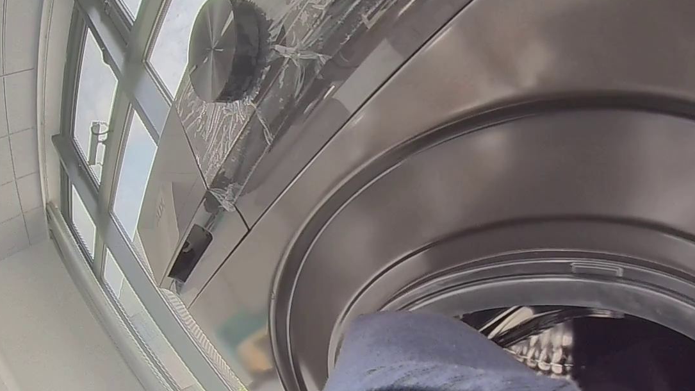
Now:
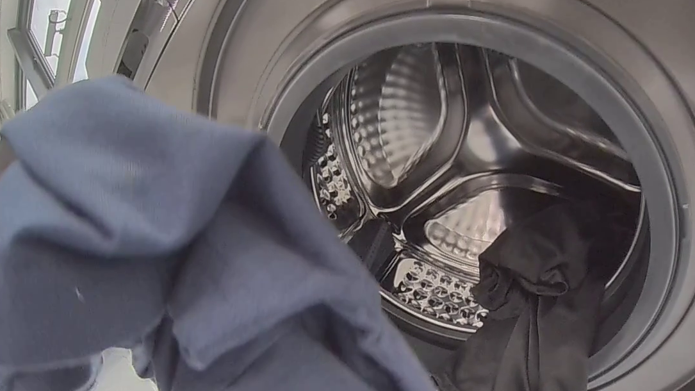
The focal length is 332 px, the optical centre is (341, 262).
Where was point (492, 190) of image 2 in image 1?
[566, 322]
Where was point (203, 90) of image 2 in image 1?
[281, 300]
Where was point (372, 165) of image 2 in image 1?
hidden
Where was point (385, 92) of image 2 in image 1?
hidden
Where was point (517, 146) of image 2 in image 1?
hidden
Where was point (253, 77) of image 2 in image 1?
[343, 299]
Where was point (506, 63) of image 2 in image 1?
hidden
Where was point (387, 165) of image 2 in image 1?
hidden
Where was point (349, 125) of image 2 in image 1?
hidden
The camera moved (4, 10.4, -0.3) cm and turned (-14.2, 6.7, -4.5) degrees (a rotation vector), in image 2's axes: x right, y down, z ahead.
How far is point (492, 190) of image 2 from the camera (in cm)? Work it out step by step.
Match in image 1: (566, 322)
Lens distortion: too large to triangulate
Depth ≈ 45.6 cm
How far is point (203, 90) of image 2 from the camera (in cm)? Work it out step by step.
Match in image 1: (281, 300)
Lens distortion: too large to triangulate
Depth ≈ 24.3 cm
